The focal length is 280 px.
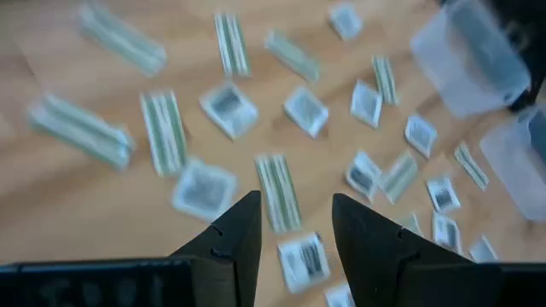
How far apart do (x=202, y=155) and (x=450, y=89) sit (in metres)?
0.382

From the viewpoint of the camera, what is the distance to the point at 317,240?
0.969 feet

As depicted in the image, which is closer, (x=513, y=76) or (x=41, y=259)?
(x=41, y=259)

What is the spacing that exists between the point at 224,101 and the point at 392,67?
0.813 feet

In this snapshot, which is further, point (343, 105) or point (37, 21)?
point (343, 105)

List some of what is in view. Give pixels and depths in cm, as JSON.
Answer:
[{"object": "striped strip", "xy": [277, 189], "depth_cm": 29.4}, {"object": "white square", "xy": [206, 189], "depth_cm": 27.0}]

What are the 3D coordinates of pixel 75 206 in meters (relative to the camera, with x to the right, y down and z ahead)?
(-0.170, 0.043, 0.233)

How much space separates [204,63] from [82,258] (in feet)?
0.709

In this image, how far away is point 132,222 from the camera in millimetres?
244

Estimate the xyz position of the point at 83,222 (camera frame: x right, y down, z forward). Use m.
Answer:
(-0.163, 0.056, 0.233)

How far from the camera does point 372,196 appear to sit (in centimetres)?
33.0

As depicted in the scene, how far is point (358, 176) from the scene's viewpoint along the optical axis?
330mm

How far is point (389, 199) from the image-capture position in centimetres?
33.7

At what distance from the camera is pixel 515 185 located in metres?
0.417

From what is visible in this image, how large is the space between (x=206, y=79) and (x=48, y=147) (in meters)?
0.155

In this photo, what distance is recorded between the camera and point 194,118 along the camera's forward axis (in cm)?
28.2

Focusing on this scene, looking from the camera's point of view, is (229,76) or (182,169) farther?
(229,76)

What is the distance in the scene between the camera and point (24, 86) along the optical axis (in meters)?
0.240
